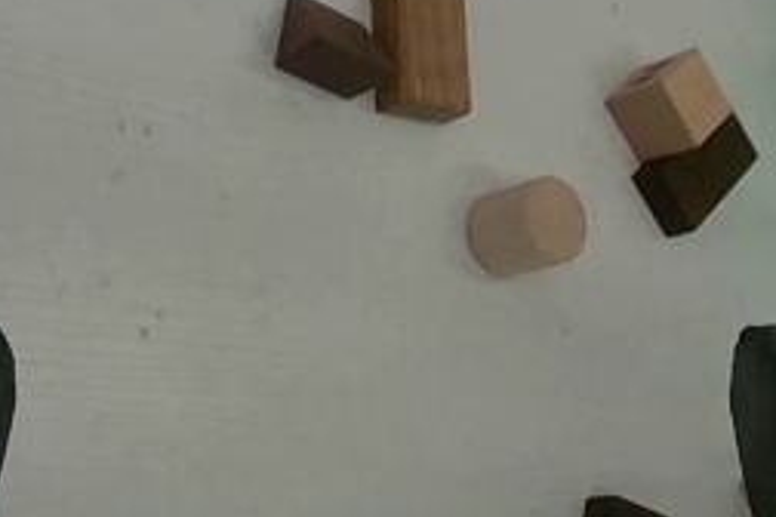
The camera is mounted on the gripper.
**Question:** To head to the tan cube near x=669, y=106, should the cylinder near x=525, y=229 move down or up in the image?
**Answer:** up

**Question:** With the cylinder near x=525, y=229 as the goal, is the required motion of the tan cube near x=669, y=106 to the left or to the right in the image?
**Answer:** left

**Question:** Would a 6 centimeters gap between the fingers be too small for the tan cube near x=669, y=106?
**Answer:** no

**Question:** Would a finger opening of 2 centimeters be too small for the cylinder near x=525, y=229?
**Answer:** yes

